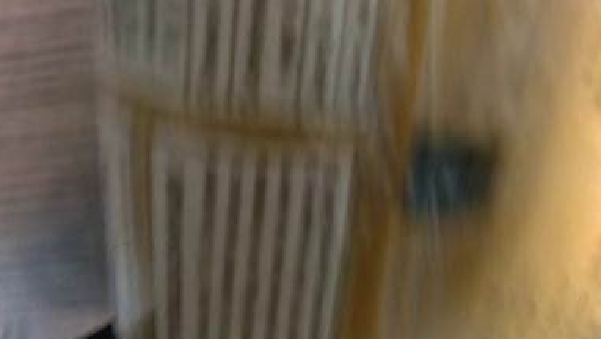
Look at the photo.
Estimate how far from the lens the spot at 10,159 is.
10.1 centimetres.
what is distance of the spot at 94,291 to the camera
11.0 centimetres.
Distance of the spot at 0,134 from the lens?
10.0 centimetres.
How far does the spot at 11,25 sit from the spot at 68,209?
3.4 centimetres.
